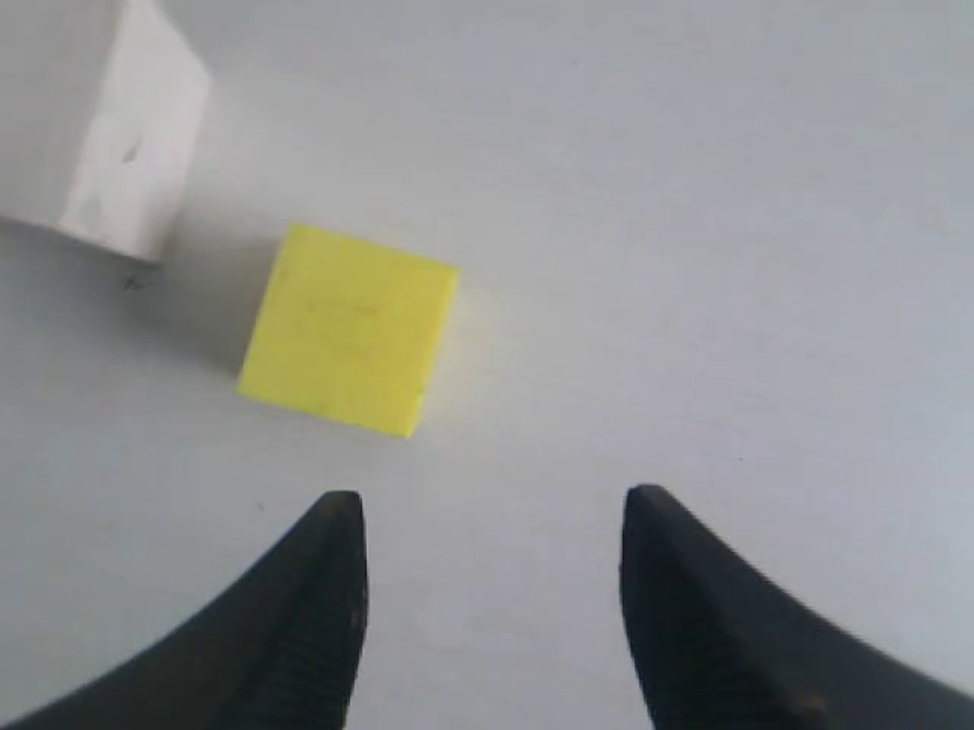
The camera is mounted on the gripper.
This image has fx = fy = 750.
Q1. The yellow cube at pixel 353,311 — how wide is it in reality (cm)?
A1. Best guess: 5.9 centimetres.

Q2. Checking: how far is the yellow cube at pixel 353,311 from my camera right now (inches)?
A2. Its depth is about 9.9 inches.

